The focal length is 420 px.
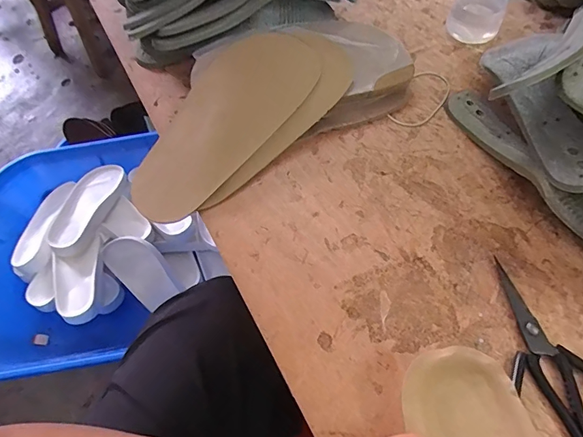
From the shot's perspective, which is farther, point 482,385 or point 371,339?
point 371,339

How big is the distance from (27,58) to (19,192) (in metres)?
1.031

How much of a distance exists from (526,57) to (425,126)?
117 millimetres

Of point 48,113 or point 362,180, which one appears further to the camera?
point 48,113

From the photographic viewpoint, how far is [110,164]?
3.153 ft

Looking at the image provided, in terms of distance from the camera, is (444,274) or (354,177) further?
(354,177)

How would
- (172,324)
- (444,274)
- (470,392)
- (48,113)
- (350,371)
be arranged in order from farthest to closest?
(48,113) → (172,324) → (444,274) → (350,371) → (470,392)

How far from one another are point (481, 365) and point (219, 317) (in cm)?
30.3

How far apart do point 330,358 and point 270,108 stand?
260 millimetres

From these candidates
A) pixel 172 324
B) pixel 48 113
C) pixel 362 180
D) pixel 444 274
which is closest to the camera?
pixel 444 274

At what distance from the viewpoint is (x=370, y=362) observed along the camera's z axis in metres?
0.346

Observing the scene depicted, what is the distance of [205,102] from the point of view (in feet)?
1.458

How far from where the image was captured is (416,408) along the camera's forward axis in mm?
298

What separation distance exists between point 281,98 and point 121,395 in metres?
0.386

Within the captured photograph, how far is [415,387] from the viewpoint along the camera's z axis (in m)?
0.303

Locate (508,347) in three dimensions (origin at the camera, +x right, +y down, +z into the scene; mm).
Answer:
(183, 108, 349)

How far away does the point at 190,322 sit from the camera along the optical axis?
1.673 feet

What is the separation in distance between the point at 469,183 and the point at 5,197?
96.2 centimetres

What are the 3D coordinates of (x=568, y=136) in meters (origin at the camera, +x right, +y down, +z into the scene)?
(0.259, -0.077, 0.389)

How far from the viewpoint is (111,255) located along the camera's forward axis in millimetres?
874

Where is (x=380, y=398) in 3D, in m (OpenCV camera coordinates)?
(0.071, 0.144, 0.333)

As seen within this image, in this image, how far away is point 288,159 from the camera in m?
0.450

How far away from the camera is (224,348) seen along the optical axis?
1.613ft
